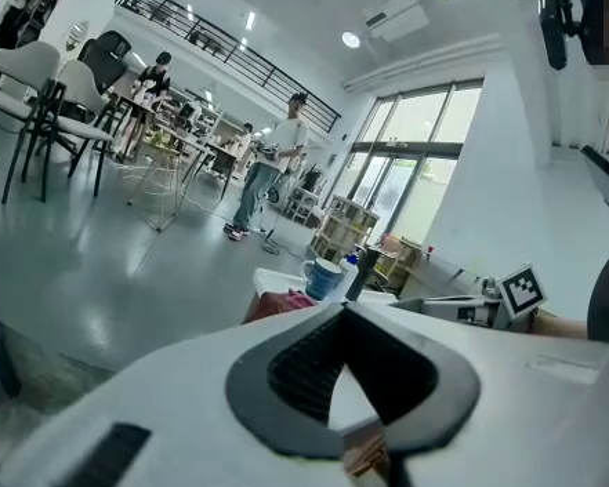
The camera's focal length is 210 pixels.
point (330, 289) camera distance (metres): 0.55
distance from camera to point (258, 180) (metres): 2.04
camera proximity point (283, 233) vs point (258, 82): point (283, 233)
distance from camera to point (385, 33) (metres): 3.17
point (268, 225) camera distance (metres): 3.34
depth of point (453, 215) (metres): 2.49
point (283, 233) → point (268, 225) length (metres): 0.28
